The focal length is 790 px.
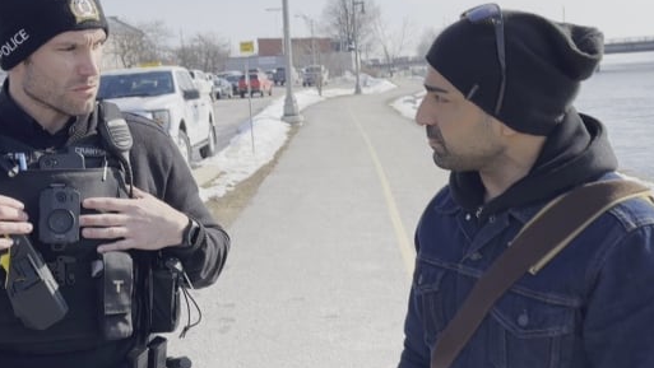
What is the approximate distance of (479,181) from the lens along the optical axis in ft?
7.07

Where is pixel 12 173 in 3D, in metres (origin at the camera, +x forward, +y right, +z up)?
(2.11, -0.86, 0.03)

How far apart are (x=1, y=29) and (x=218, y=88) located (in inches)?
1955

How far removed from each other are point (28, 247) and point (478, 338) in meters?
1.17

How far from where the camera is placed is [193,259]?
7.73ft

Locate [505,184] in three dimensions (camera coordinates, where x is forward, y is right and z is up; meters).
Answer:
(2.09, 0.47, 0.00)

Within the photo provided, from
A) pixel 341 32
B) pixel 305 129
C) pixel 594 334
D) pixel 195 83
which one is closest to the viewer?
pixel 594 334

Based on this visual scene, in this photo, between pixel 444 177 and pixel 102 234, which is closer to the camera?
pixel 102 234

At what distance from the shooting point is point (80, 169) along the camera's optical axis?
7.10 ft

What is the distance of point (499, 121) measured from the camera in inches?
78.5

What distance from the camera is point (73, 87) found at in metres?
2.29

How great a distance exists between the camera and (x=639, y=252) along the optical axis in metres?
1.72

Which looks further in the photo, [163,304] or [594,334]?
[163,304]

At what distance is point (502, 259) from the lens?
6.22 feet

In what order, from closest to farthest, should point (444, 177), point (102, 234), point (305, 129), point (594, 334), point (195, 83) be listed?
point (594, 334), point (102, 234), point (444, 177), point (195, 83), point (305, 129)

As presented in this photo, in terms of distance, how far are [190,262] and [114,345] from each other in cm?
33

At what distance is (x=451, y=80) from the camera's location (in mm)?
2036

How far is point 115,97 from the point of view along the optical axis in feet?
47.0

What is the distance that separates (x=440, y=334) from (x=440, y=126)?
0.54 m

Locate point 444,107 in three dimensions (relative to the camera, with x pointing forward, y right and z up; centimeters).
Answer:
(208, 31, 20)

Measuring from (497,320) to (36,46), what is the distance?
1.50m

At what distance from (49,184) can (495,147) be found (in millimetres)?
1195

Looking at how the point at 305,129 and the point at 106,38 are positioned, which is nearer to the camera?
the point at 106,38
